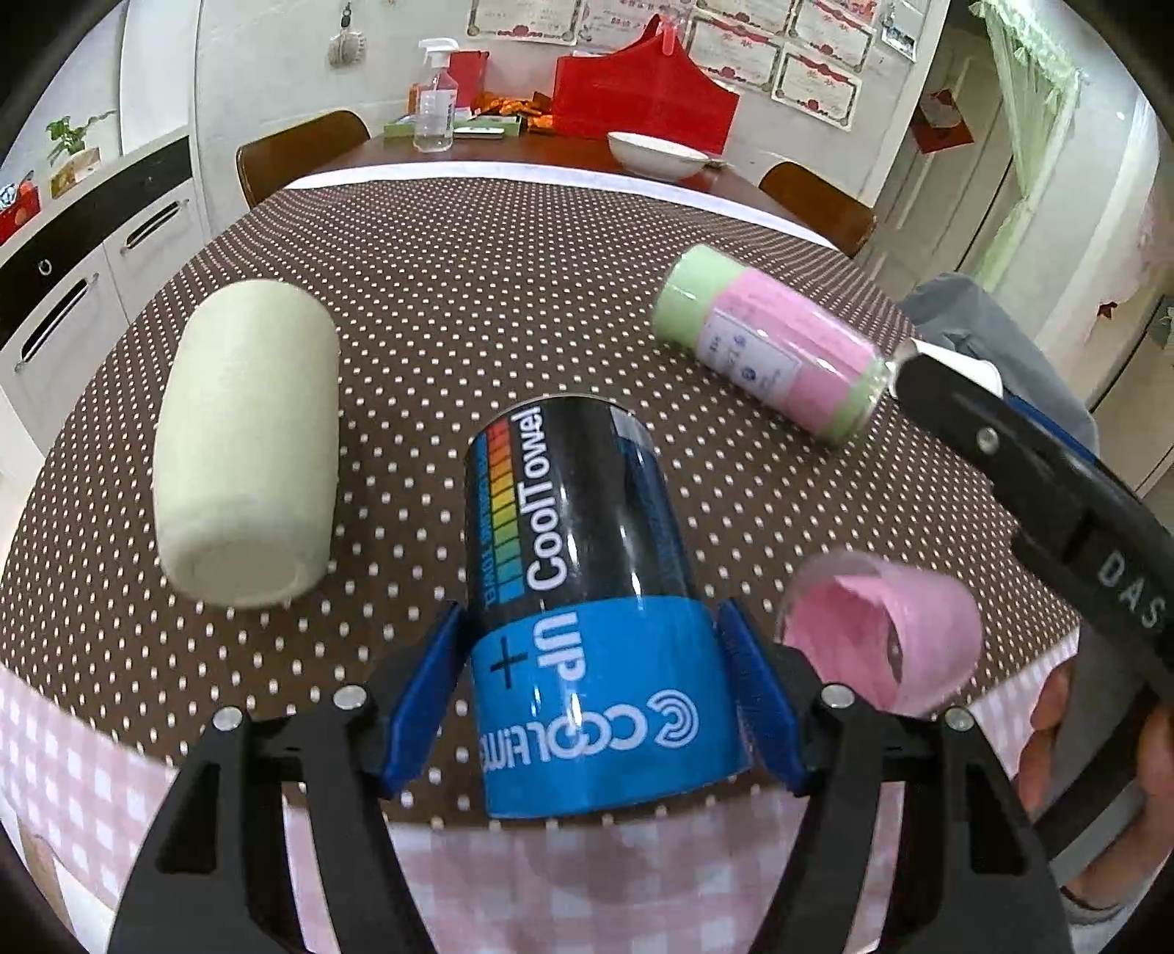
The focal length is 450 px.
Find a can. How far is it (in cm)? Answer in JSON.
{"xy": [601, 690], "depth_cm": 8.6}
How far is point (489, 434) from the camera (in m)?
0.131
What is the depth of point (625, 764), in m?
0.078
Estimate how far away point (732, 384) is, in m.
0.266
